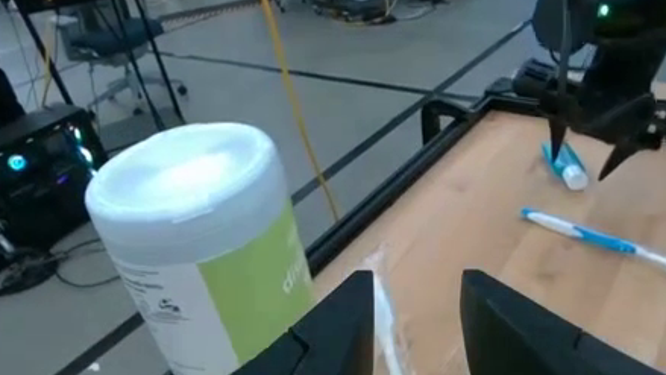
The point at x=202, y=336 and the point at x=207, y=32 differ in depth, and the closer of them is the point at x=202, y=336.
The camera is separated from the point at x=363, y=9 by 4.41 m.
From the viewpoint of this photo, the point at x=217, y=82 is 3.72 m away.
The range from the camera to the point at x=305, y=204 is 2.17 m.
Relative to the camera, the point at x=82, y=170 sits at a depth of 2.36 m.
The z-distance from the camera to the point at x=329, y=18 is 4.74 m.
A string stretched from the point at x=207, y=32 to the point at x=363, y=9 would measure 1.62 m.
The distance separating the point at x=202, y=336 and the point at x=329, y=18 is roughly 4.77 m.
